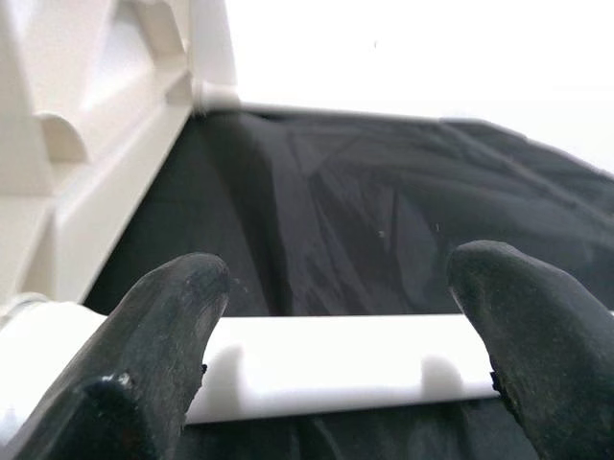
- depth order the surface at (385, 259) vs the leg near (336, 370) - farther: the surface at (385, 259)
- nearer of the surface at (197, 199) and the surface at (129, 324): the surface at (129, 324)
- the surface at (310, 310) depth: 0.242 meters
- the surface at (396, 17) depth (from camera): 0.571 meters
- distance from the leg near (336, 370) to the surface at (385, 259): 0.168 meters
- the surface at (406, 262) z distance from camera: 0.304 meters
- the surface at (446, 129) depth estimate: 0.647 meters
